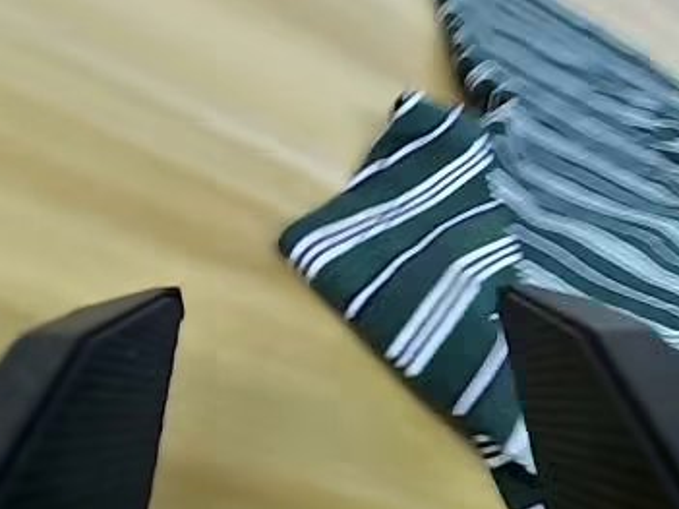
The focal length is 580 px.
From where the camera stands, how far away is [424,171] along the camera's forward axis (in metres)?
0.211

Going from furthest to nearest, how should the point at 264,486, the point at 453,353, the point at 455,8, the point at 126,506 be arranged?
the point at 455,8, the point at 453,353, the point at 264,486, the point at 126,506

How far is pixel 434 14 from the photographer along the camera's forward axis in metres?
0.311

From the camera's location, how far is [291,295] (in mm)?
166

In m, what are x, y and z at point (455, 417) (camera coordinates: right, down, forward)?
(0.033, 0.047, 0.170)

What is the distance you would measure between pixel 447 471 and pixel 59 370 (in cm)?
12.8

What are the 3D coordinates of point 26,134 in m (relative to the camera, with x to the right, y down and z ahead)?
(-0.081, -0.031, 0.147)

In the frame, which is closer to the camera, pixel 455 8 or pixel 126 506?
pixel 126 506

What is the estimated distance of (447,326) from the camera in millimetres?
180

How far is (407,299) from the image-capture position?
0.179 meters

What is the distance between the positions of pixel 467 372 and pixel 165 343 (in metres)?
0.110

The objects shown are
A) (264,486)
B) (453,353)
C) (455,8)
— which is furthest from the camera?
(455,8)

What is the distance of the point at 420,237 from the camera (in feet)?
0.637

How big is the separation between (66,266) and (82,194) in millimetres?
22

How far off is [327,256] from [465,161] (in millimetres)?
76

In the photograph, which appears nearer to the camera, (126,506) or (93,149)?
(126,506)

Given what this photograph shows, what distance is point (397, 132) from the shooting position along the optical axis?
218 millimetres

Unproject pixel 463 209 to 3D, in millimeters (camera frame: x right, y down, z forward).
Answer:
(42, -15, 207)

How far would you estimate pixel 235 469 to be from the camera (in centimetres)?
12.9

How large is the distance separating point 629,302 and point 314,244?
5.60 inches

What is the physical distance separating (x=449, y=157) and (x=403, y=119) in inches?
0.87

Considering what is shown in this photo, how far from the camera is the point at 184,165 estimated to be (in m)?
0.171

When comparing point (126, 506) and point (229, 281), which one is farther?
point (229, 281)
